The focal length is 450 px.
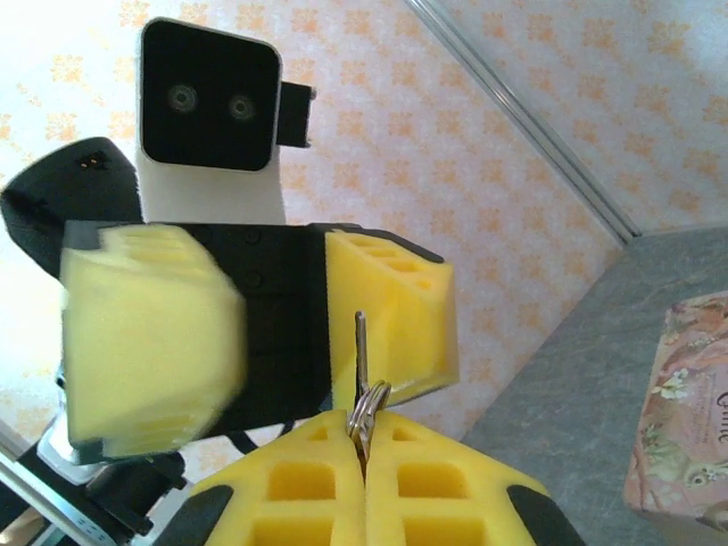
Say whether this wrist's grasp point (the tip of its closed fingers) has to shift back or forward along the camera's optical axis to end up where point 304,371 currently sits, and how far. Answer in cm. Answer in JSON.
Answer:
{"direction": "forward", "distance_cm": 6.2}

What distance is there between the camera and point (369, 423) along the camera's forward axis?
0.084 m

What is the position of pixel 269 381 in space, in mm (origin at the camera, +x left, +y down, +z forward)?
(34, 38, 150)

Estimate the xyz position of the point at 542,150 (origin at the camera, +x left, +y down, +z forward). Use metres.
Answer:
(-0.337, -0.230, 0.859)

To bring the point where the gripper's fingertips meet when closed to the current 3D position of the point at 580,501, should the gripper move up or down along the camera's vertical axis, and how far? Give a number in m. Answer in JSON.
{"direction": "down", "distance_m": 0.225}

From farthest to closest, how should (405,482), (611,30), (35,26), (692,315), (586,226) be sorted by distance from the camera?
(586,226)
(35,26)
(611,30)
(692,315)
(405,482)

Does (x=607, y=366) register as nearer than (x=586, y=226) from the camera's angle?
Yes

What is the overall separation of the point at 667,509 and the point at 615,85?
0.592 metres

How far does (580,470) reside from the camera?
528mm

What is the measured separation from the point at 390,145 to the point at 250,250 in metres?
0.700

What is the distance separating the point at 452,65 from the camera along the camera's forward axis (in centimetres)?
83.6

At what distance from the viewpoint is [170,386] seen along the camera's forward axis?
0.076 metres

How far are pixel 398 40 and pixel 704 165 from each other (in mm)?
546

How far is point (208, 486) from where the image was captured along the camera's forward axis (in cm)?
6.5

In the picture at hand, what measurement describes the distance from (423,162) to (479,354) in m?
0.373

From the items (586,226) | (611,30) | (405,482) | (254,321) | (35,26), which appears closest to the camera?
(405,482)

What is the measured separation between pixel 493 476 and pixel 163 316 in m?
0.061

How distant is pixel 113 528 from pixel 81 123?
61.2 centimetres

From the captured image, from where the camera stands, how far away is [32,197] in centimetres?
19.1

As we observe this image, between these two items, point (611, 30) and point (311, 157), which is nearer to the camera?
point (611, 30)

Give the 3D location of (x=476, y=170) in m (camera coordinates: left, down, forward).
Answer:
(-0.203, -0.188, 0.841)

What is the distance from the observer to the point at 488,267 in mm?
842

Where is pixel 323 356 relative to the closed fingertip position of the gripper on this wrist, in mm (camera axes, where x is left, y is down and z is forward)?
(16, -5, 58)

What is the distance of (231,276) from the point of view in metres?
0.148

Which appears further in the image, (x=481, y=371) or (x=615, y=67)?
(x=481, y=371)

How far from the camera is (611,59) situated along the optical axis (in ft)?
2.118

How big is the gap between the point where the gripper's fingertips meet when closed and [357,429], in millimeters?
13
